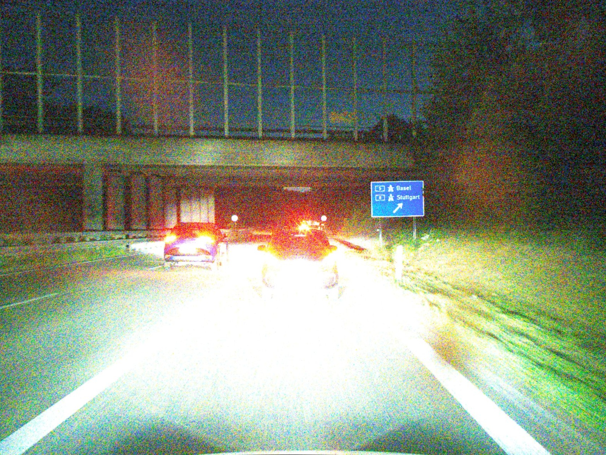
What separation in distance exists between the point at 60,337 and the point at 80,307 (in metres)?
3.15

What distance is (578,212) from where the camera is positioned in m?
17.8

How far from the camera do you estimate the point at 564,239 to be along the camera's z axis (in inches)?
693

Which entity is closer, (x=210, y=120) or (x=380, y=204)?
(x=380, y=204)

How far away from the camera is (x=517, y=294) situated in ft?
47.5

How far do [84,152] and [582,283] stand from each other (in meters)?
26.3

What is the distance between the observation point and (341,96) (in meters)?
37.4

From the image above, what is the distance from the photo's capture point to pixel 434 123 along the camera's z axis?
27.6 m

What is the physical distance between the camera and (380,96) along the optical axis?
125 feet

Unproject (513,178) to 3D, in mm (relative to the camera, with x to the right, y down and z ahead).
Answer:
(7084, -1592, 20805)

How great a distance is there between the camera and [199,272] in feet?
65.4

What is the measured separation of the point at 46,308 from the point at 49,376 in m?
5.42

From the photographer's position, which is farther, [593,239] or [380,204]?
[380,204]

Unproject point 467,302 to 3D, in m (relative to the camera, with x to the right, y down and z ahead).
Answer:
(3.25, 1.40, 12.17)

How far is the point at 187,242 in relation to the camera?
1963 cm

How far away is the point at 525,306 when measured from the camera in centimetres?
1253

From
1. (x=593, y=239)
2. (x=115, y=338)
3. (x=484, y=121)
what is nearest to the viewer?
(x=115, y=338)

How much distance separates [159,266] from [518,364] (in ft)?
59.5

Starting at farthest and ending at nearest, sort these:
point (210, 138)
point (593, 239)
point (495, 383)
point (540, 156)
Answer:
point (210, 138) > point (540, 156) > point (593, 239) > point (495, 383)

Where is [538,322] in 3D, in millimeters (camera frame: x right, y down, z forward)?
(3665, 1410, 9659)

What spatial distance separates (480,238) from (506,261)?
614cm

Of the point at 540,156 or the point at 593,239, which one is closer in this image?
the point at 593,239

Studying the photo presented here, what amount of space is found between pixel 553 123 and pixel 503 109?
281cm
